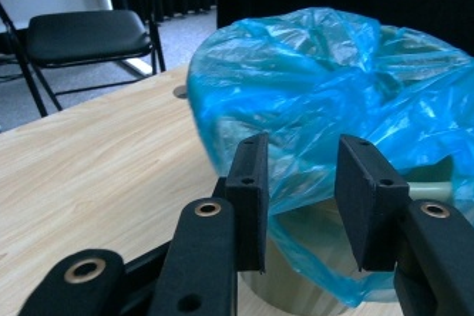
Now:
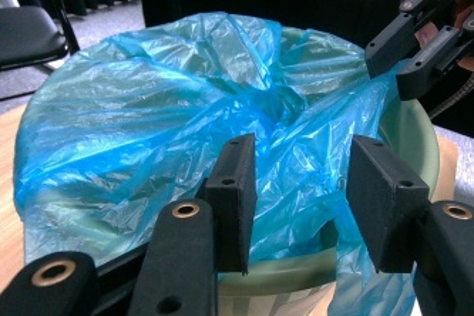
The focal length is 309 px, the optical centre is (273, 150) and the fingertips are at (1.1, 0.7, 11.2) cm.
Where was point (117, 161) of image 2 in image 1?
[267, 104]
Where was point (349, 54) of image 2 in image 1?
[442, 51]
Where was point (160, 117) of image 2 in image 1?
[289, 79]
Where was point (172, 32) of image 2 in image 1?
[287, 21]
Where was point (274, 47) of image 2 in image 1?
[373, 39]
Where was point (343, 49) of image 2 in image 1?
[436, 46]
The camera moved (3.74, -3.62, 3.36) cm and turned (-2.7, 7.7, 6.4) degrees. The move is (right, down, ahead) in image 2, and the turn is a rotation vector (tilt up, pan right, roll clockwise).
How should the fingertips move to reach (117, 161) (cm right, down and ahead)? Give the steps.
In image 1: (267, 104)
Lens distortion: small
Corrected for the turn = (267, 104) rotated by (2.7, -7.7, -6.4) degrees = (219, 92)
Disparity in x = 219 - 117 = 102 px
Pixels from centre = 219 - 273 = -54 px
Depth = (focal length · move right - pixels from centre · move ahead) / disparity = (309 · 3.74 - (-54) · 3.36) / 102 = (1155.66 - (-181.44)) / 102 = 1337.1 / 102 = 13.1 cm
Right of the camera = (x - centre x) · depth / focal length = (117 - 273) · 13.1 / 309 = -6.6 cm
Down from the camera = (y - centre y) · depth / focal length = (161 - 150) · 13.1 / 309 = 0.5 cm
From the fingertips = (right, down, depth) - fingertips = (-6.6, 0.5, 13.1) - (1.1, 0.7, 11.2) = (-7.7, -0.2, 1.9) cm
Between the fingers? no
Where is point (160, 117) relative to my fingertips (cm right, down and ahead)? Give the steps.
In image 1: (289, 79)
Lens distortion: small
Corrected for the turn = (289, 79) rotated by (2.7, -7.7, -6.4) degrees = (238, 64)
Disparity in x = 238 - 160 = 78 px
Pixels from centre = 238 - 273 = -35 px
Depth = (focal length · move right - pixels from centre · move ahead) / disparity = (309 · 3.74 - (-35) · 3.36) / 78 = (1155.66 - (-117.6)) / 78 = 1273.26 / 78 = 16.3 cm
Right of the camera = (x - centre x) · depth / focal length = (160 - 273) · 16.3 / 309 = -6.0 cm
Down from the camera = (y - centre y) · depth / focal length = (117 - 150) · 16.3 / 309 = -1.7 cm
From the fingertips = (right, down, depth) - fingertips = (-6.0, -1.7, 16.3) - (1.1, 0.7, 11.2) = (-7.1, -2.4, 5.1) cm
Between the fingers? no
